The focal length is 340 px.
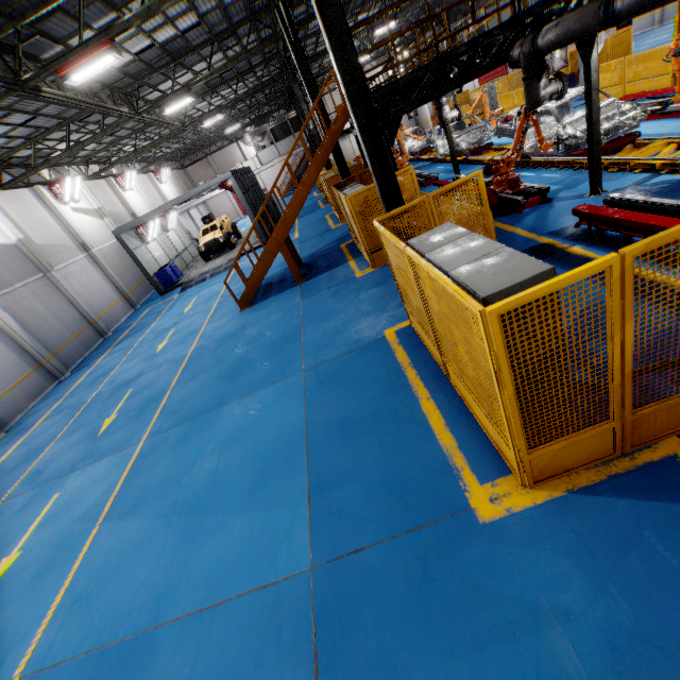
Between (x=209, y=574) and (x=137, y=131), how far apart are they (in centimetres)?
2701

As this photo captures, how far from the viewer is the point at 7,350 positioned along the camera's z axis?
44.4 ft

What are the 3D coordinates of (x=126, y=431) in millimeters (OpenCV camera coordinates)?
(-5272, 2274, 8414)

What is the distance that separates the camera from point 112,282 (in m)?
21.1

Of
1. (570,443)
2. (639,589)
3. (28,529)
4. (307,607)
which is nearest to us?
(639,589)

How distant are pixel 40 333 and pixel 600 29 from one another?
20819 mm

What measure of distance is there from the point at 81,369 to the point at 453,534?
17.5m

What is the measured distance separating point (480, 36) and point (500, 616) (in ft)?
36.9

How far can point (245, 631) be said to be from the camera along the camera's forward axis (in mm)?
3555

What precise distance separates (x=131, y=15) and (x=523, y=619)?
1392 centimetres

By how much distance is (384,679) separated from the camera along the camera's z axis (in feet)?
9.24

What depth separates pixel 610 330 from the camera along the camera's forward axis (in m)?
2.71

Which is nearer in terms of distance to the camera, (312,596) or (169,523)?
(312,596)

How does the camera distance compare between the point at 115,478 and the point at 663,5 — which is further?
the point at 115,478

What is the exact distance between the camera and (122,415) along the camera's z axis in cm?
930

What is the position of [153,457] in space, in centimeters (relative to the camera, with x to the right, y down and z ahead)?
(-383, 241, 698)

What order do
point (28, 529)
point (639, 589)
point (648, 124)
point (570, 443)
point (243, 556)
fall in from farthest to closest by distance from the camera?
point (648, 124), point (28, 529), point (243, 556), point (570, 443), point (639, 589)

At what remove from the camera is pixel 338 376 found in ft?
21.6

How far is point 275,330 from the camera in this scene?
9695 millimetres

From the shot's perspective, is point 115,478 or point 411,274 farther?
point 115,478

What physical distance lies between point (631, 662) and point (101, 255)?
26459 mm

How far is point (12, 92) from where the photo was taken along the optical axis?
30.0 feet

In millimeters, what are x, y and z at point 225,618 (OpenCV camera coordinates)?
(-1258, 3073, 3746)
